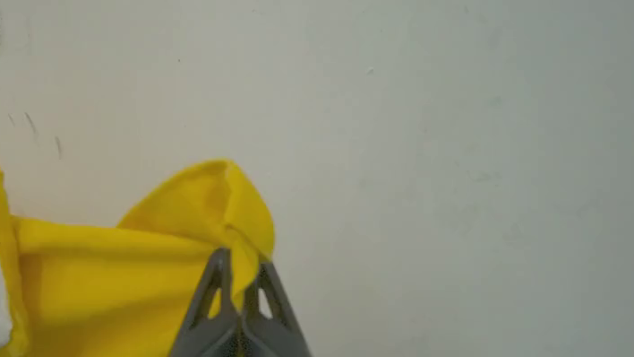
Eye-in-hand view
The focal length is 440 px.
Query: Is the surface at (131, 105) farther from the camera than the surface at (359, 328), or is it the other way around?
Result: the surface at (359, 328)
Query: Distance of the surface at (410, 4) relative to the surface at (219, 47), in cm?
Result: 10.6 cm
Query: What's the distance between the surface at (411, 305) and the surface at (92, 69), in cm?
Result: 27.1 cm
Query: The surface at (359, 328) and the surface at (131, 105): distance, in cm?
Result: 23.2 cm
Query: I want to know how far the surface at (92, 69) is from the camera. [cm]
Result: 25.5 cm
